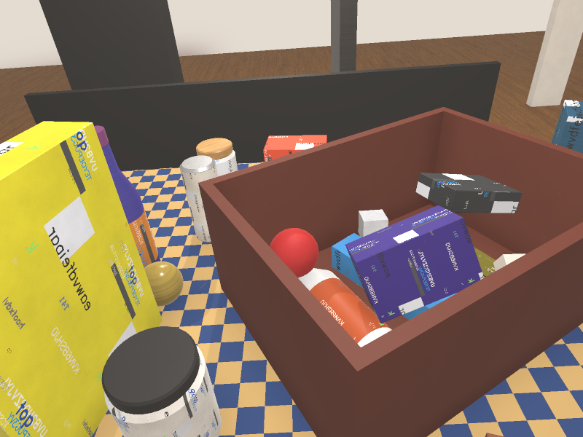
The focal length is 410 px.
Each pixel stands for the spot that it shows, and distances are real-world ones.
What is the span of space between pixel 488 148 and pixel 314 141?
313 mm

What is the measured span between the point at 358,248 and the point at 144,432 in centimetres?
26.2

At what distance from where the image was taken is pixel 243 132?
3.298ft

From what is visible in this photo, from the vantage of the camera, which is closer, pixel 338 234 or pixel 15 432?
pixel 15 432

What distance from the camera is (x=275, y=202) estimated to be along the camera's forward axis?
0.531 metres

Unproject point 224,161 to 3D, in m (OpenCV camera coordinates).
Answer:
(-0.112, -0.096, 0.682)

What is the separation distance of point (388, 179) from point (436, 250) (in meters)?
0.233

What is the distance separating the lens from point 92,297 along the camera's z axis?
39.4 cm

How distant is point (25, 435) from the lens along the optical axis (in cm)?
32.6

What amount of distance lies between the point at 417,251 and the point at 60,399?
0.358 m

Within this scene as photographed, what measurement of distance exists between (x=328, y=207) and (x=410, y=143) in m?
0.161

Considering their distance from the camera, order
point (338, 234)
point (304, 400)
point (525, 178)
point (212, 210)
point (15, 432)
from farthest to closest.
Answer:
point (338, 234)
point (525, 178)
point (212, 210)
point (304, 400)
point (15, 432)

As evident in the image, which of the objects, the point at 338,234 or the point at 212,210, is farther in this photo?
the point at 338,234

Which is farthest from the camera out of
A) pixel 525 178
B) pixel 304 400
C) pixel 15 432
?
pixel 525 178

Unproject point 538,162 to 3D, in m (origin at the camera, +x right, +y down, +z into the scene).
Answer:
(0.312, -0.071, 0.512)

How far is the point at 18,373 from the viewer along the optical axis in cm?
31.5

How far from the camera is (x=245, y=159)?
104.7 centimetres

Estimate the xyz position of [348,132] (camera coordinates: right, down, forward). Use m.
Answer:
(0.142, -0.214, 1.009)

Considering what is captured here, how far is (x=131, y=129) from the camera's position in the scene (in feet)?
3.265

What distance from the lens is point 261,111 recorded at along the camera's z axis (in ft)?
3.202

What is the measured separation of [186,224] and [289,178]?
26.6 cm

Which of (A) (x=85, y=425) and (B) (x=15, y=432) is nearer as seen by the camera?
(B) (x=15, y=432)

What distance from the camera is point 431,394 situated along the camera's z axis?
1.116 ft
